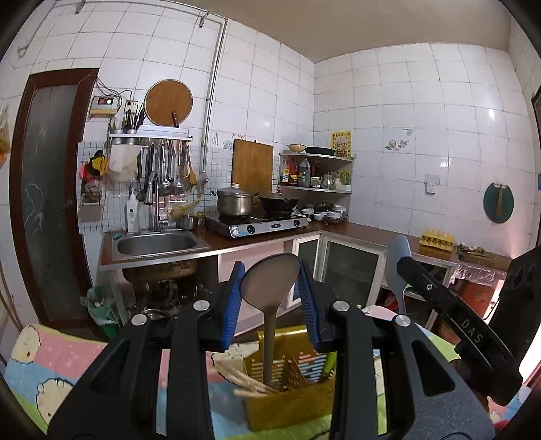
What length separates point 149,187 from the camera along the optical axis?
3.243 feet

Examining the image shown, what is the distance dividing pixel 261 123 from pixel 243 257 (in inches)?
49.19

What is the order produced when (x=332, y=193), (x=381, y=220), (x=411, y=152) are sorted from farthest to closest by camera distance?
(x=332, y=193)
(x=381, y=220)
(x=411, y=152)

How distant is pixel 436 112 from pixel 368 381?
2.13 metres

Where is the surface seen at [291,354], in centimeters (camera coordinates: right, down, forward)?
(3.2, 20.6, 25.9)

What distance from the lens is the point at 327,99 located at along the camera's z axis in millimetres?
2114

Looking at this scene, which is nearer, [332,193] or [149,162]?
[149,162]

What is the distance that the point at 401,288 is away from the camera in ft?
0.50

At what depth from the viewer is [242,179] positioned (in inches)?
68.20

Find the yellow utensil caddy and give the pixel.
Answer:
(287,399)

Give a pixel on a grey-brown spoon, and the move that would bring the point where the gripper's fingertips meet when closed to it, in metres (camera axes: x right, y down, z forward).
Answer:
[271, 284], offset (0.001, 0.000, -0.029)

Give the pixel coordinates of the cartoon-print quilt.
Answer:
(51, 369)

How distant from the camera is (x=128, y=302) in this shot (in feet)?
3.91

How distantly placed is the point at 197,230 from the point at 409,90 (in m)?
2.24

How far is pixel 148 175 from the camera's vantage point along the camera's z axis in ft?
3.84

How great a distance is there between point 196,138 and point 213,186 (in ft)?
1.31

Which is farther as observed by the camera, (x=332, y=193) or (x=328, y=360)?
(x=332, y=193)

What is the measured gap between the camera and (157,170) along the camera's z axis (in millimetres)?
1193

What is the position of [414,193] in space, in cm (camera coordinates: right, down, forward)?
(128.0, -19.7, 153.8)

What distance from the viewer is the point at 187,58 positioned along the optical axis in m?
1.19
